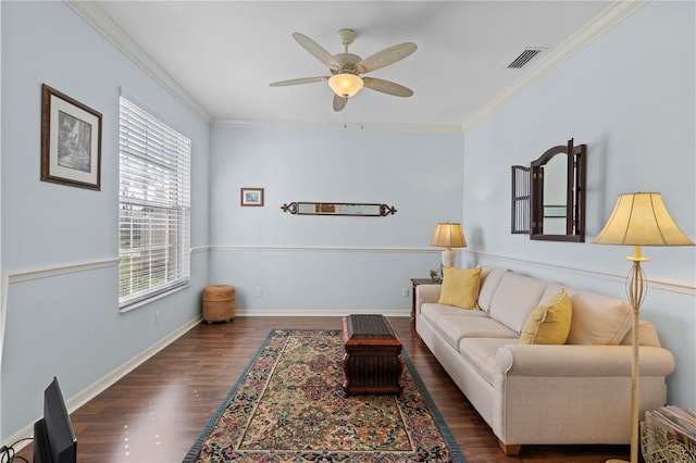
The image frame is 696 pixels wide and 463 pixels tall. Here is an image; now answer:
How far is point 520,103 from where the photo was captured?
358 cm

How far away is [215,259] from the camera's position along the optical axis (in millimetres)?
4945

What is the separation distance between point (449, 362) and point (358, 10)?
9.11 feet

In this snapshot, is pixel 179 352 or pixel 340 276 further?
pixel 340 276

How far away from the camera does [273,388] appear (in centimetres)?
273

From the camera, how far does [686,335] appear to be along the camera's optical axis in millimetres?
1926

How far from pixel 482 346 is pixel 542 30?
2.43m

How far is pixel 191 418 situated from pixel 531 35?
3776 mm

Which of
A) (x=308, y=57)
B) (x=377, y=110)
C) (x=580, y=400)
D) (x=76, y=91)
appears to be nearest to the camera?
(x=580, y=400)

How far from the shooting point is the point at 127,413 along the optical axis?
2348 millimetres

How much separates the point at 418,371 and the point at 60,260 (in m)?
2.90

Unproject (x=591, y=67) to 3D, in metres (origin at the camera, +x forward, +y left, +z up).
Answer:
(2.63, -1.87, 1.26)

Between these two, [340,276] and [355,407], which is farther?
[340,276]

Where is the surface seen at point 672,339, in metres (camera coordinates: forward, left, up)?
(2.00, -1.90, -0.63)

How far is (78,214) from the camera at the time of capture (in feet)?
7.88

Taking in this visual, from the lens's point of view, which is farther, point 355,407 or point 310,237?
point 310,237

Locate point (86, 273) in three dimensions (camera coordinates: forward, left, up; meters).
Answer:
(2.48, 1.90, -0.30)

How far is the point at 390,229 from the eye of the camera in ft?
16.6

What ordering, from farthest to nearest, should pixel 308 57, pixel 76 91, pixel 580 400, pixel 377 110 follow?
pixel 377 110 > pixel 308 57 > pixel 76 91 > pixel 580 400

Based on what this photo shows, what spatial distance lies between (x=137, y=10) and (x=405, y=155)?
3.53 metres

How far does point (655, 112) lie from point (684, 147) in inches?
12.3

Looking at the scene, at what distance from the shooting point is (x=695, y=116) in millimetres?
1872

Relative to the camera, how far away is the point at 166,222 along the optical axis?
380 centimetres
